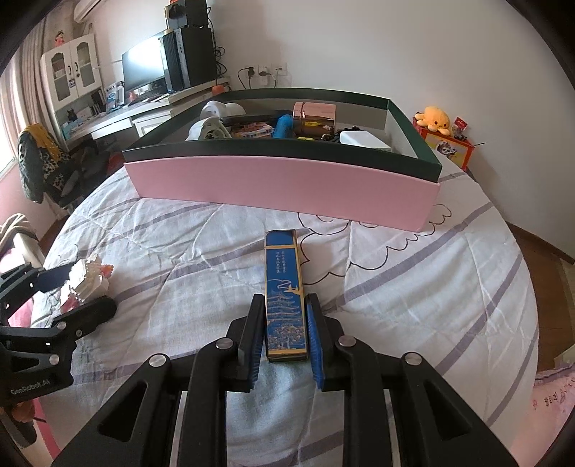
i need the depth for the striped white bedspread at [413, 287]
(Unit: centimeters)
11.8 cm
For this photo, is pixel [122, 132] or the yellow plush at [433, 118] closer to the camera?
the yellow plush at [433, 118]
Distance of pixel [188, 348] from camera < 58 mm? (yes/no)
no
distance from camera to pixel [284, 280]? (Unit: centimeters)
11.6 cm
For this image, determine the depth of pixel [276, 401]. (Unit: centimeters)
8.5 cm
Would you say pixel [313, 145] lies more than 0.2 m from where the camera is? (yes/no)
no
